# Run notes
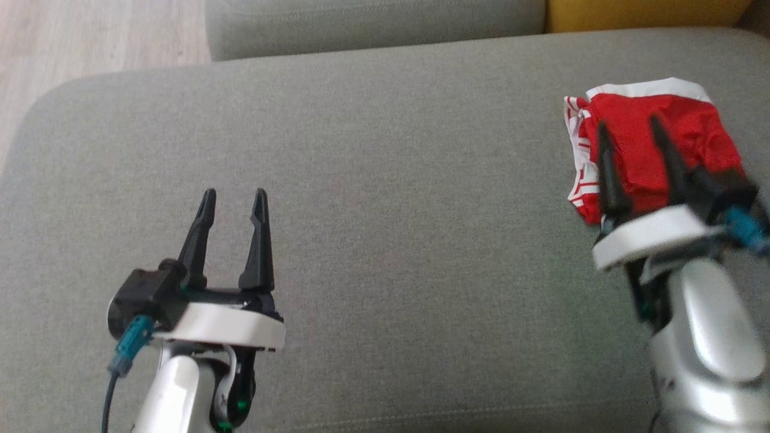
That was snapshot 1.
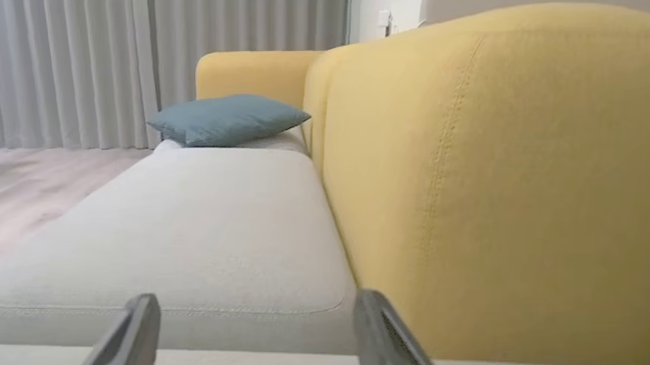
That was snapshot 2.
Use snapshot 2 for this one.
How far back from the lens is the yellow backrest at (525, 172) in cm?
Its depth is about 50.2 centimeters.
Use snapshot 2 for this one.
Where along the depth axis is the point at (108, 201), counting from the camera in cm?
Roughly 94.9 centimeters.
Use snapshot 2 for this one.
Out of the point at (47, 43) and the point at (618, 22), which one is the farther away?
That would be the point at (47, 43).
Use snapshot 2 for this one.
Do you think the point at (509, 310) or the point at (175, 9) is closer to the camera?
The nearer one is the point at (509, 310).
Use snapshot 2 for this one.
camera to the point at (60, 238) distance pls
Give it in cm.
71.6 centimeters or so.
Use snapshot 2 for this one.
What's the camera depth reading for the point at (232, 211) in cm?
It's about 88.7 centimeters away.
